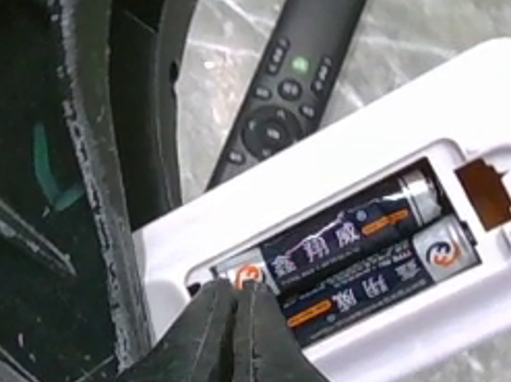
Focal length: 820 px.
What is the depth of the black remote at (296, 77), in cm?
40.5
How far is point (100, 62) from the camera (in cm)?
15.2
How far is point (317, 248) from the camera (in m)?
0.146
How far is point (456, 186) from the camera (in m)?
0.141
